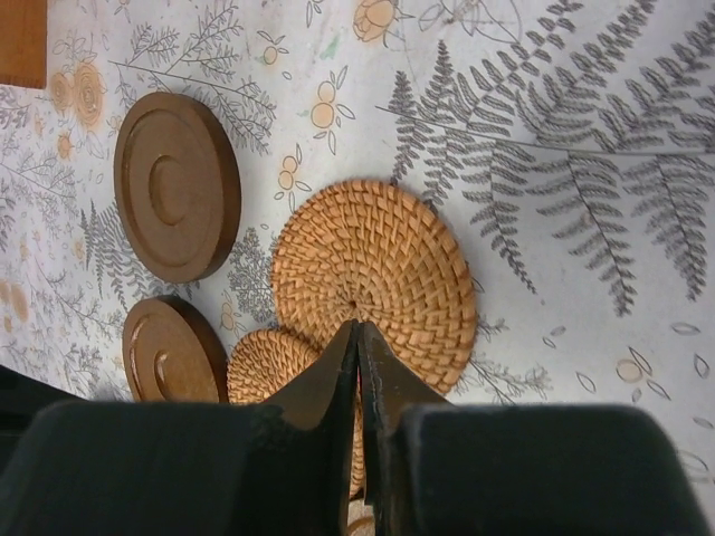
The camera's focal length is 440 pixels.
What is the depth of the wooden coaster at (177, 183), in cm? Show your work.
Real span ~ 10.4 cm
Edge pixels: (173, 94), (182, 281)
Span in pixels = sqrt((182 - 173)**2 + (281 - 94)**2) = 187 px
Distance = focal length * real span / span in pixels = 440 * 10.4 / 187 = 24.5 cm
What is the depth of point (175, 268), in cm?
25.9
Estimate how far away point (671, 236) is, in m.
0.131
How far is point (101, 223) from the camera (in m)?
0.322
